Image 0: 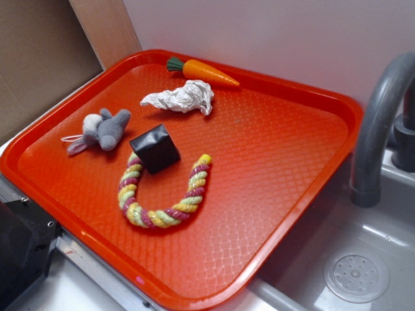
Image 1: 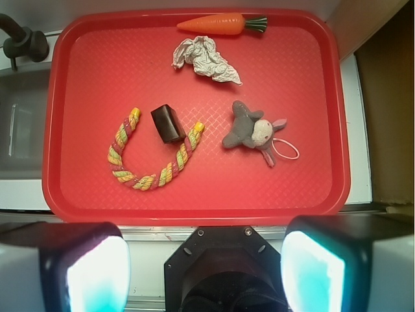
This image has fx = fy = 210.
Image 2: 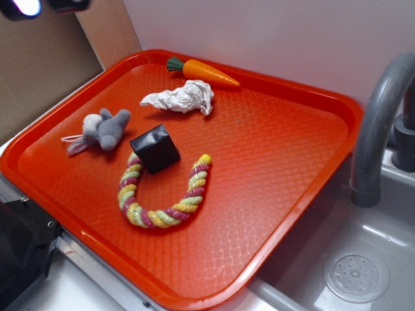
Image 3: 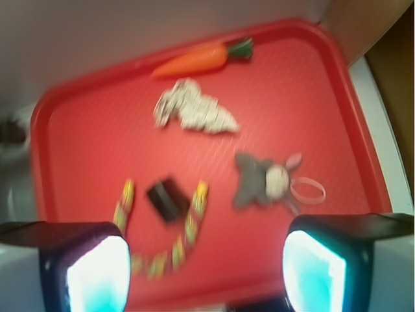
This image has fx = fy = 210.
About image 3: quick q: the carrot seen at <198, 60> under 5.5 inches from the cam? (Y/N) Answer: N
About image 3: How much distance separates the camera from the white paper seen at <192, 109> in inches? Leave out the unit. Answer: 10.4
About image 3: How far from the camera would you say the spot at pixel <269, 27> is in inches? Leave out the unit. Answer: 10.2
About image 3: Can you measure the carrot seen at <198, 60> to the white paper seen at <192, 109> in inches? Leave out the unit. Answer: 2.4
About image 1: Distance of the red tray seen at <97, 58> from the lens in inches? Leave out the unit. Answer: 12.4
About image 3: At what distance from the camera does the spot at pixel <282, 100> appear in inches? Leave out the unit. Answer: 10.3
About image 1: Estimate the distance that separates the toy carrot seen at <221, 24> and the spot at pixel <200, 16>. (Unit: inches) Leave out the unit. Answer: 1.4
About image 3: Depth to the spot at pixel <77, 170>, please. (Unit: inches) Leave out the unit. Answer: 11.0
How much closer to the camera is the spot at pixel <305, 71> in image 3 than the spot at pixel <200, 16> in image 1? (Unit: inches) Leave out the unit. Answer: 1.8
